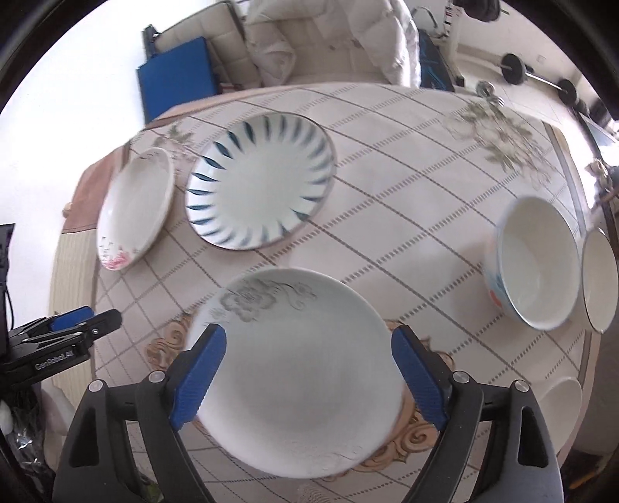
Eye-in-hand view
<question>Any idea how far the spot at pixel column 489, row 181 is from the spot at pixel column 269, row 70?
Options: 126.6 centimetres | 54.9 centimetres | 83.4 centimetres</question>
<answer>83.4 centimetres</answer>
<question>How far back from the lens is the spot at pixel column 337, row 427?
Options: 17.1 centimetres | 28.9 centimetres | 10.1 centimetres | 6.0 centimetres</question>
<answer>17.1 centimetres</answer>
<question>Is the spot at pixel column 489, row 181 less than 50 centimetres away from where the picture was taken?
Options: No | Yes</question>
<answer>Yes</answer>
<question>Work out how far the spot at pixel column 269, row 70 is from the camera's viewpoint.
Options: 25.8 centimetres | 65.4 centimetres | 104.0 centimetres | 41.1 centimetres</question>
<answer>65.4 centimetres</answer>
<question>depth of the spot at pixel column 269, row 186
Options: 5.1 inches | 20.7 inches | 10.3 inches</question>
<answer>10.3 inches</answer>
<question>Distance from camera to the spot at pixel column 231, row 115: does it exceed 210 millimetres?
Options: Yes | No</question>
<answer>Yes</answer>
